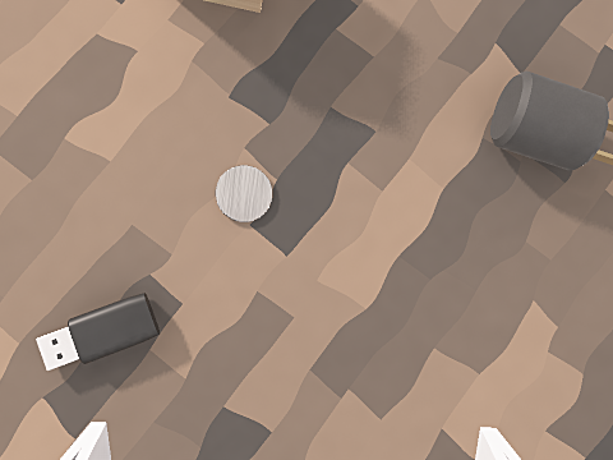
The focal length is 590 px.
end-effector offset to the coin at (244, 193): left 1.9 cm, then up 1.4 cm, then forward 11.8 cm
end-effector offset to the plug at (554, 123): right 9.3 cm, then up 4.0 cm, then forward 11.9 cm
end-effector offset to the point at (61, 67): left 8.7 cm, then up 5.8 cm, then forward 13.4 cm
